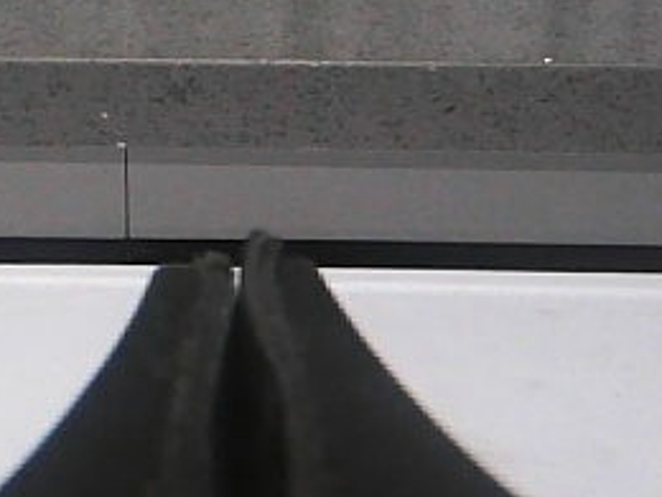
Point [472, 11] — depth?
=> 22.5in
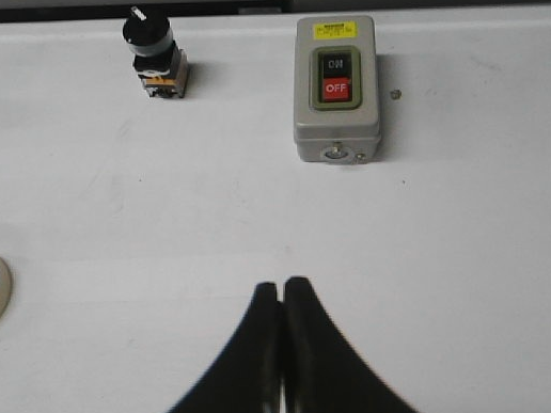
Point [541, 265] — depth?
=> 13.4in
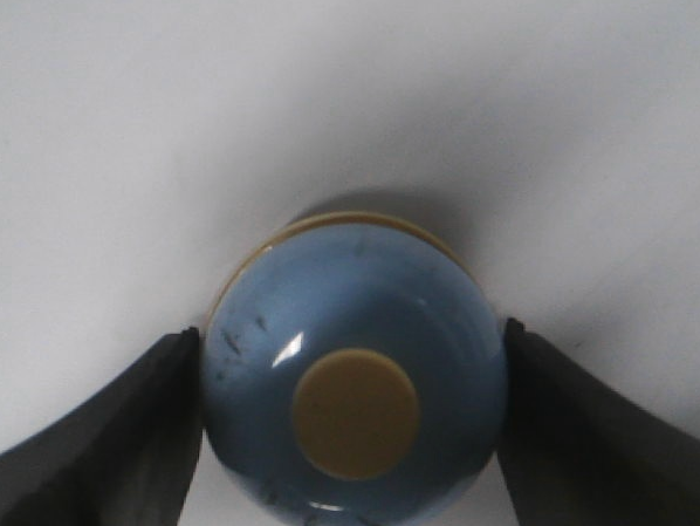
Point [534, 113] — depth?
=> 5.4in
